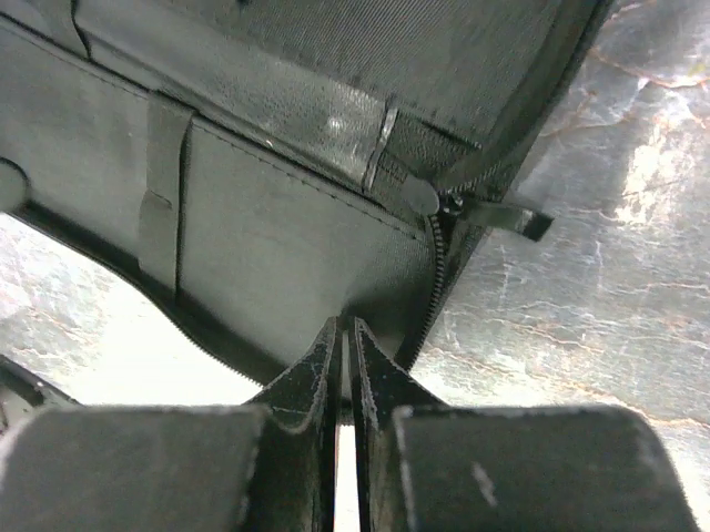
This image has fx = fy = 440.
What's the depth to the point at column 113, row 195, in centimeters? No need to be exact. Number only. 18
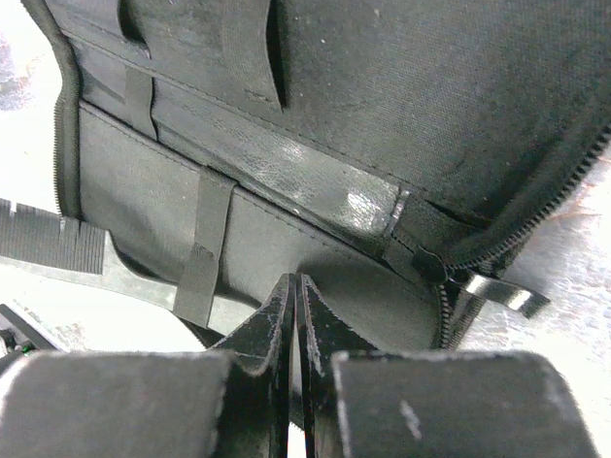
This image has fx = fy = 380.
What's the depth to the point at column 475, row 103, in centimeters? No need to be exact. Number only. 9
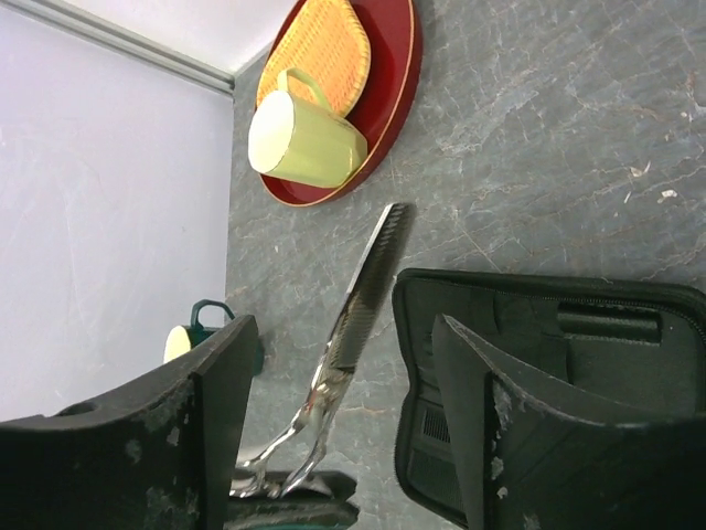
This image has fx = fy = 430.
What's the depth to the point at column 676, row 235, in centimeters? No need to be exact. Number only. 27
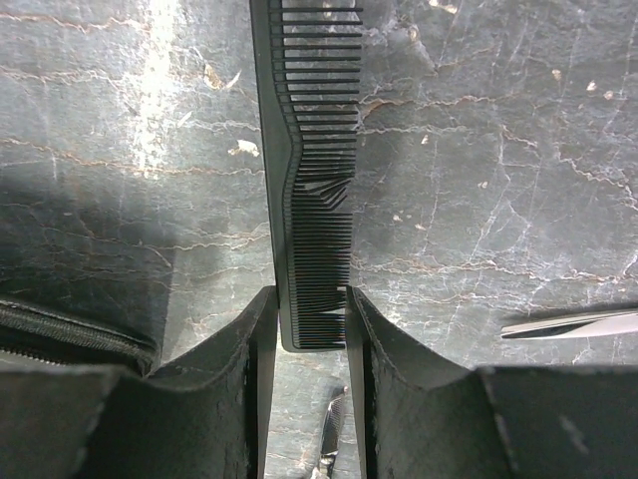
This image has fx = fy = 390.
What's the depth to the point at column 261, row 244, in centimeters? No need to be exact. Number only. 16
